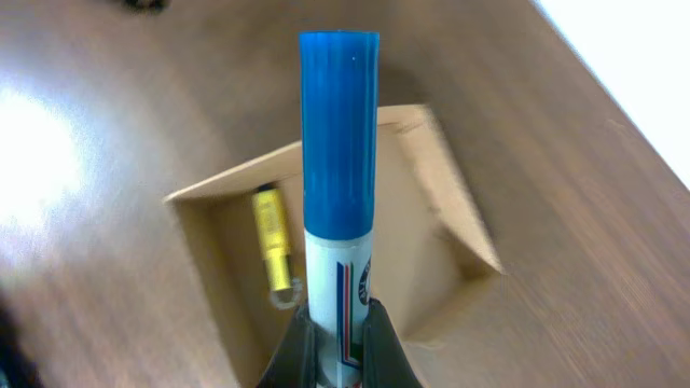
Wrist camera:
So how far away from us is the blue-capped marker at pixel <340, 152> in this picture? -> 66 millimeters
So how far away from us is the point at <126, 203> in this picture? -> 405 millimeters
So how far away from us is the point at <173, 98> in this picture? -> 419 millimeters
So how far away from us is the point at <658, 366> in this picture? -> 390 millimeters
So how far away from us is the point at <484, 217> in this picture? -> 409 millimeters
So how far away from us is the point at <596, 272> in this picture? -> 402 millimeters
